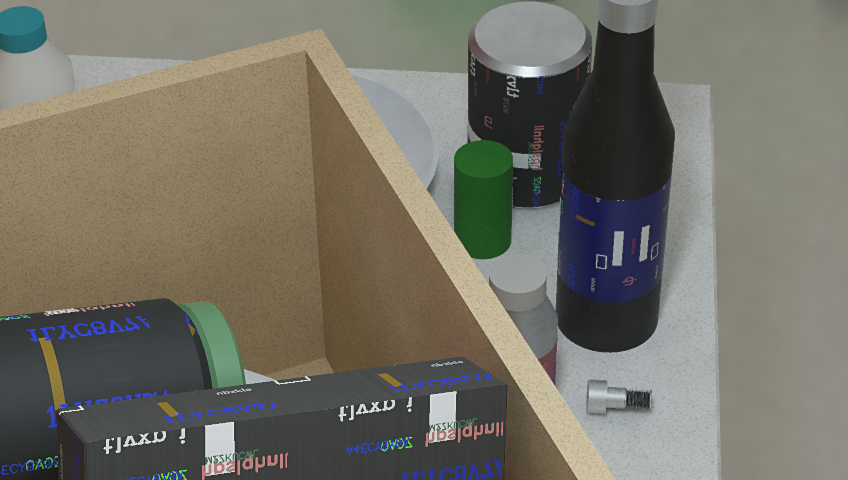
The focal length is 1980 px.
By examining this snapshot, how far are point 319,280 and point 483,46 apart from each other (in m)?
0.18

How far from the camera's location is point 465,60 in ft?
8.38

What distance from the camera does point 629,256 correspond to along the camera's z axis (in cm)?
108.2

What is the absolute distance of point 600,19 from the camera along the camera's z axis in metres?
1.00

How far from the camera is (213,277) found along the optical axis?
105.4cm

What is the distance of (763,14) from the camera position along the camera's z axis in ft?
8.60

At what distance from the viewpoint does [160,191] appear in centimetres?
100.2

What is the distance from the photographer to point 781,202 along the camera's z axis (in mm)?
2339

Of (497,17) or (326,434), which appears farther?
(497,17)

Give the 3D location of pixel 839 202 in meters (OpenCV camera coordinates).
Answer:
(0.492, -0.044, 2.337)

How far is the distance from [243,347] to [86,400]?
30.5 centimetres

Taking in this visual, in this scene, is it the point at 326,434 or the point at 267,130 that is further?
the point at 267,130

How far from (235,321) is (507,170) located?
0.618 feet

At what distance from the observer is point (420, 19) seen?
103.27 inches

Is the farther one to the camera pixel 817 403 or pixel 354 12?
pixel 354 12

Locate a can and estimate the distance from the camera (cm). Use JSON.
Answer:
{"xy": [527, 90], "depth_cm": 115.8}

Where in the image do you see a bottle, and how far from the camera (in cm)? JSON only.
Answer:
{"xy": [615, 188], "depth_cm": 104.9}

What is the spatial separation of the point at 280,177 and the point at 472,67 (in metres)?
0.19

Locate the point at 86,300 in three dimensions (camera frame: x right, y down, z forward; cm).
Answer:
(-17.6, 3.2, 102.9)
